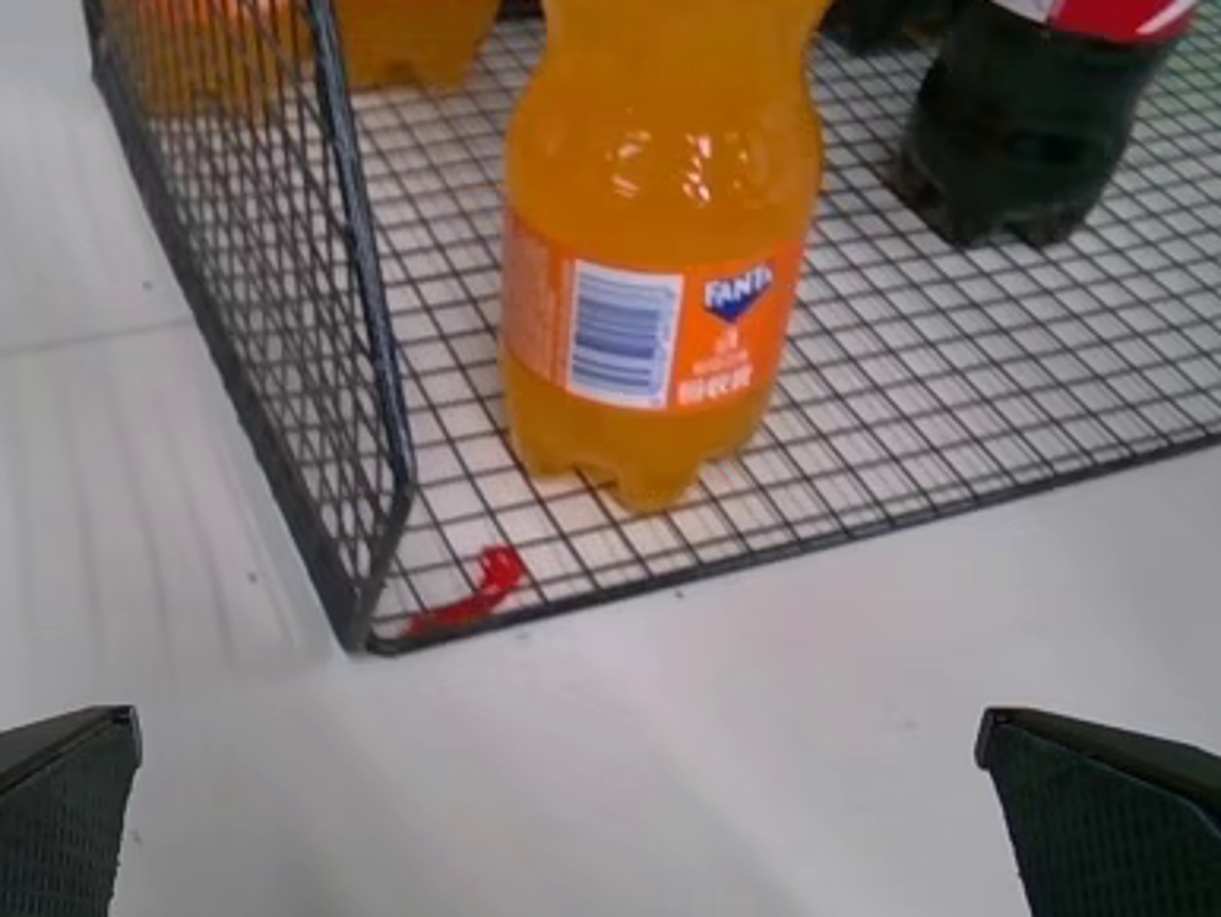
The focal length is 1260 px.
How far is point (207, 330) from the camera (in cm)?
31.7
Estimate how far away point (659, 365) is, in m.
0.26
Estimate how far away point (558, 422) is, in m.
0.28
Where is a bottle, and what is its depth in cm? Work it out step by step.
Location: (669, 162)
Endpoints: (508, 180), (814, 201)
Apparent size = sqrt((814 - 508)^2 + (201 - 180)^2) = 307 px
True size ≈ 5.9 cm
Depth = focal length * true size / apparent size = 1260 * 5.9 / 307 = 24.2 cm
